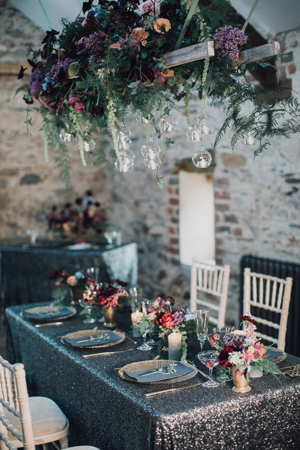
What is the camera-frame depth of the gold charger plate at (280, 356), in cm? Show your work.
Opposite edges: (271, 347), (286, 357)
Physical size parallel to the image plane ≈ 7.6 cm
Size in the image = √((286 - 271)² + (357 - 347)²) = 18 px
Focal length ≈ 420 px
Depth = focal length · physical size / size in the image = 420 · 7.6 / 18 = 177.3 cm
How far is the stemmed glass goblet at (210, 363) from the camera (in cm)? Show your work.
Opposite edges: (208, 350), (209, 387)
Physical size parallel to the image plane ≈ 13.6 cm
Size in the image = √((209 - 208)² + (387 - 350)²) = 37 px
Depth = focal length · physical size / size in the image = 420 · 13.6 / 37 = 154.4 cm
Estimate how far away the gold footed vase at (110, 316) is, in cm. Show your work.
Opposite edges: (109, 306), (110, 327)
Physical size parallel to the image plane ≈ 10.9 cm
Size in the image = √((110 - 109)² + (327 - 306)²) = 21 px
Depth = focal length · physical size / size in the image = 420 · 10.9 / 21 = 218.0 cm
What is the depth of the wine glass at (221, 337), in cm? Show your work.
Opposite edges: (221, 326), (222, 384)
Physical size parallel to the image plane ≈ 21.7 cm
Size in the image = √((222 - 221)² + (384 - 326)²) = 58 px
Depth = focal length · physical size / size in the image = 420 · 21.7 / 58 = 157.1 cm
